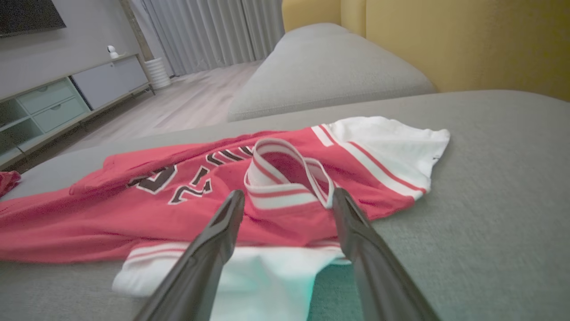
> Need depth of the surface at (508, 233) from the camera. Answer in a sentence.
Along the camera's viewing axis, the surface at (508, 233) is 14.3 centimeters out.
> For this image, determine the depth of the surface at (328, 298). Answer in a sentence.
The estimated depth of the surface at (328, 298) from the camera is 13.5 centimeters.
> Quick one: depth of the surface at (102, 13)? Answer in a sentence.
Relative to the camera, the surface at (102, 13) sits at a depth of 242.7 centimeters.
> How far off is the surface at (408, 237) from whoever took this picture? Answer in a sentence.
In camera coordinates, the surface at (408, 237) has a depth of 15.4 centimeters.
